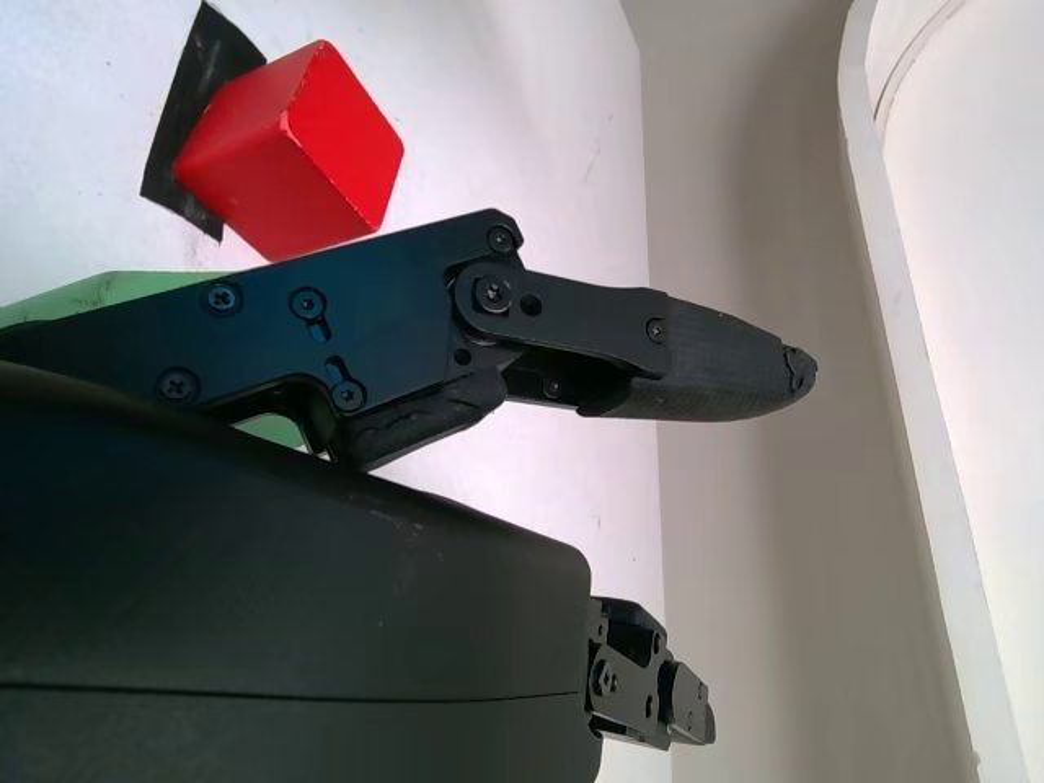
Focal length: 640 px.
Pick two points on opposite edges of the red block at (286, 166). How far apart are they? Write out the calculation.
Physical span ≈ 6.6 cm
Opposite edges: (217, 216), (374, 104)
Span in the image = √((374 − 217)² + (216 − 104)²) = 193 px
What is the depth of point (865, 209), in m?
0.75
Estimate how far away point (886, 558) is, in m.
0.65
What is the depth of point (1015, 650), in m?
0.65
